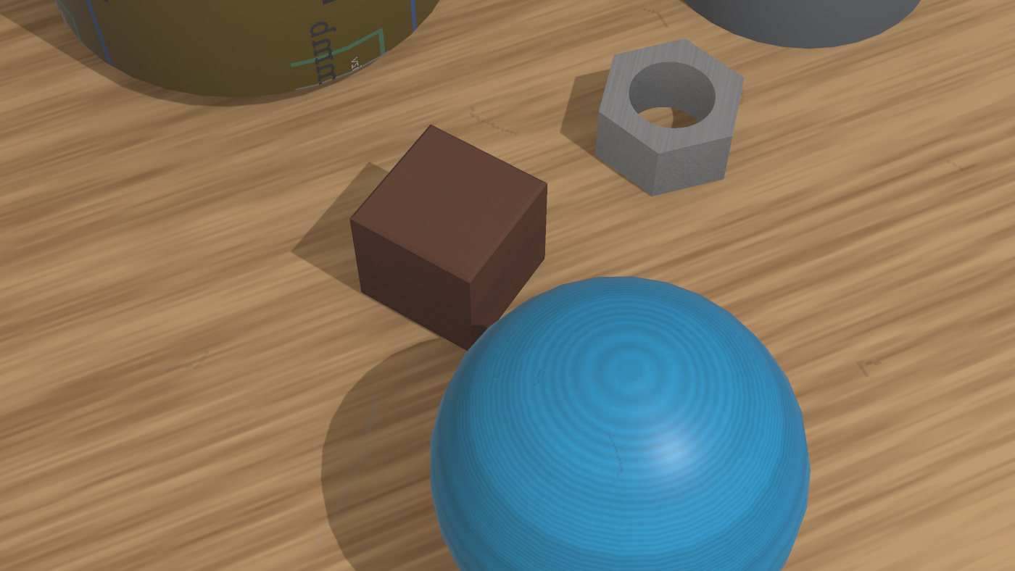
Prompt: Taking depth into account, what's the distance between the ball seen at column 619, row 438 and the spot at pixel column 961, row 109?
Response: around 14.0 centimeters

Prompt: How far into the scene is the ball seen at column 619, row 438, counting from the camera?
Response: around 19.1 centimeters

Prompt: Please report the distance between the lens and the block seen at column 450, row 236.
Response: around 24.6 centimeters

